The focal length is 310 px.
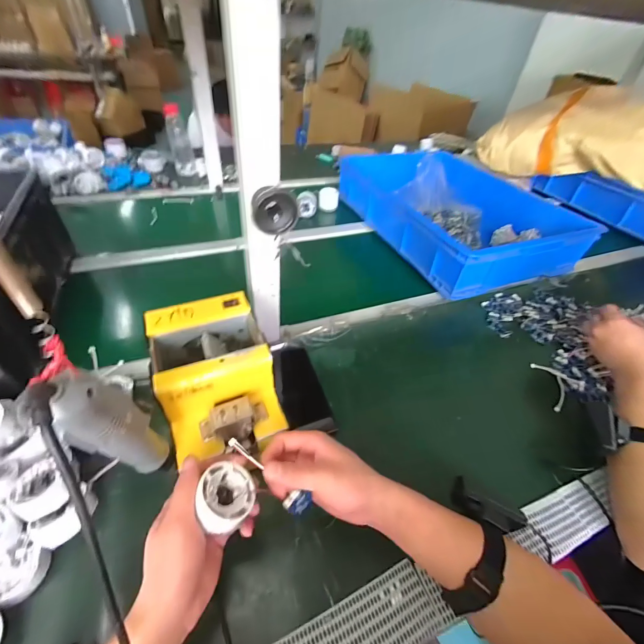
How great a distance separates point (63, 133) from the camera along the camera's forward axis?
1539 mm

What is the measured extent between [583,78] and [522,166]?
896mm

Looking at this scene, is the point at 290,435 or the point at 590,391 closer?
the point at 290,435

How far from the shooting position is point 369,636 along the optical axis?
0.31 meters

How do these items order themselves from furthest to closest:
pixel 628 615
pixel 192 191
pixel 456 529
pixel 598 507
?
pixel 192 191 > pixel 628 615 > pixel 598 507 > pixel 456 529

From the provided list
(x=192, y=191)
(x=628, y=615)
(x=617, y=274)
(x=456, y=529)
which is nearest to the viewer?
(x=456, y=529)

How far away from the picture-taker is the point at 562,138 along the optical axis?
1.02 metres

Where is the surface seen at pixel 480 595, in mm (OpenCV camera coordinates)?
(144, 249, 286)

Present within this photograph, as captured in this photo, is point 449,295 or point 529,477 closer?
point 529,477

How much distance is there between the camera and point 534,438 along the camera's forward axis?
47.6 centimetres

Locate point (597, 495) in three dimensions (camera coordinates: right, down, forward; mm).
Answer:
(359, 226, 409)

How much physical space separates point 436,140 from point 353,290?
96.5 centimetres

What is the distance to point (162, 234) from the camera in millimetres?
1087

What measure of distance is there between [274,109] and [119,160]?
42.06 inches

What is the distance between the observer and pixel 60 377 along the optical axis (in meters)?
0.18

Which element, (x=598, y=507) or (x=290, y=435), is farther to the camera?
(x=598, y=507)

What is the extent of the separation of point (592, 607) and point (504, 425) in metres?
0.25

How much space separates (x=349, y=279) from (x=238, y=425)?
833mm

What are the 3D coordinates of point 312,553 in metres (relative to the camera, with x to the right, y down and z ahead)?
(-0.010, 0.253, 0.342)

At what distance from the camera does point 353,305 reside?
1.13 metres

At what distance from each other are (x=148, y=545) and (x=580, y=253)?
0.96 m

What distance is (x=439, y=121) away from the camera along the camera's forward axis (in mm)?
1937

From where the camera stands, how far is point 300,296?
3.789 ft
